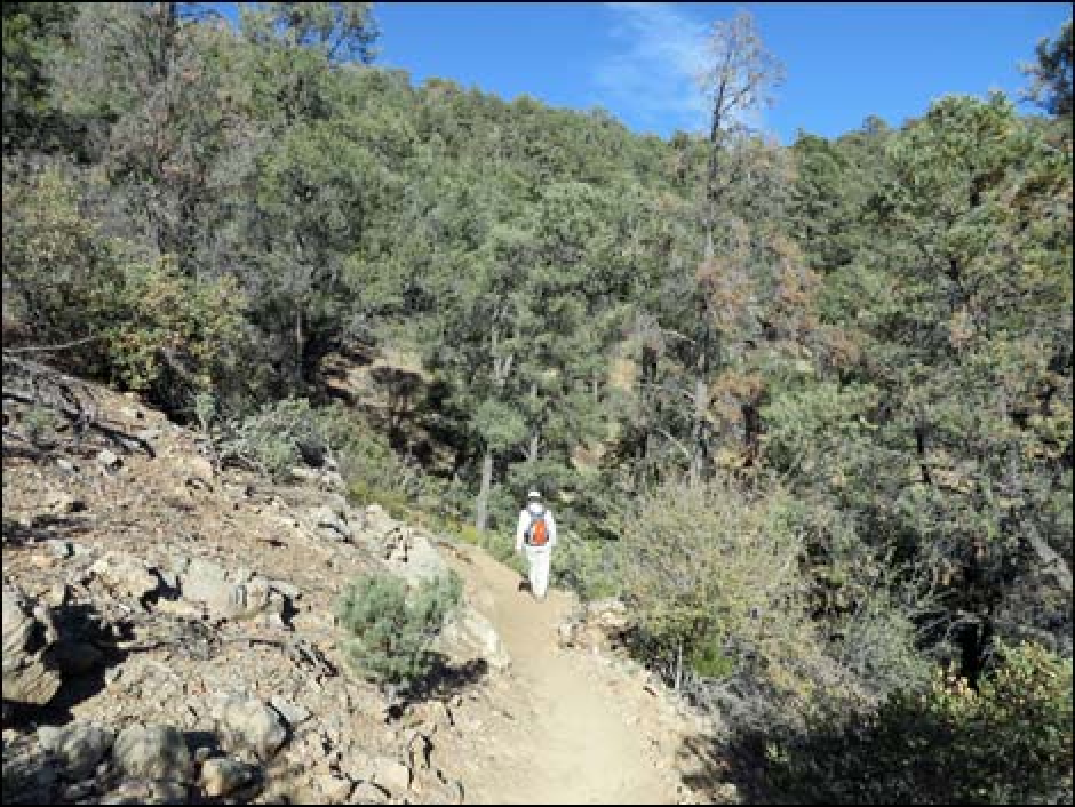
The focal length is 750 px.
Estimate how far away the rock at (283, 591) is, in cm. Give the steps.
Edge pixels: (268, 582), (300, 596)
Actual size ≈ 35.3 cm
Size in pixels = sqrt((300 - 268)^2 + (596 - 582)^2) = 35 px
Depth = focal length * actual size / size in pixels = 750 * 35.3 / 35 = 756.4 cm
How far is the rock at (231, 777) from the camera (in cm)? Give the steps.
Edge pixels: (198, 774), (256, 774)
Actual size ≈ 36.3 cm
Size in pixels = 256 - 198 = 58 px
Depth = focal length * actual size / size in pixels = 750 * 36.3 / 58 = 469.4 cm
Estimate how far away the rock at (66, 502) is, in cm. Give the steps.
Edge pixels: (47, 508), (86, 504)
Actual size ≈ 35.0 cm
Size in pixels = sqrt((86 - 47)^2 + (508 - 504)^2) = 39 px
Depth = focal length * actual size / size in pixels = 750 * 35.0 / 39 = 673.1 cm
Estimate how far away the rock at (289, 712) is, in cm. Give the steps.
Edge pixels: (274, 694), (301, 724)
Actual size ≈ 30.2 cm
Size in pixels = sqrt((301 - 274)^2 + (724 - 694)^2) = 40 px
Depth = focal length * actual size / size in pixels = 750 * 30.2 / 40 = 566.2 cm
